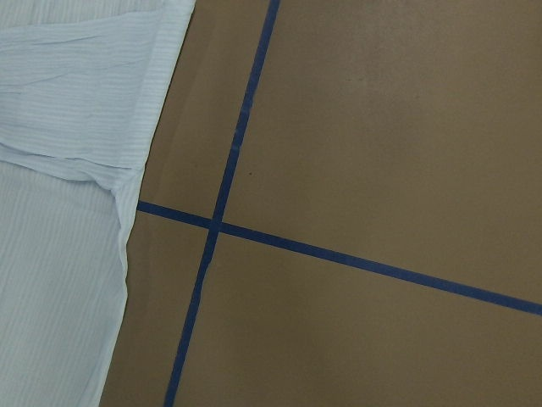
Q1. Point (x=171, y=392) is how far from the camera?
(A) 37.6 centimetres
(B) 77.1 centimetres
(C) 18.4 centimetres
A1. (A)

Q2. What's the distance from my viewpoint to point (x=264, y=271)?
(A) 37.4 centimetres
(B) 23.2 centimetres
A2. (A)

Q3. How far from the camera would you say point (x=478, y=18) is?
(A) 36.7 centimetres
(B) 73.5 centimetres
A3. (A)

Q4. So how far away from us is point (x=152, y=197) in this picture?
(A) 25.5 centimetres
(B) 16.9 centimetres
(C) 38.5 centimetres
A4. (C)

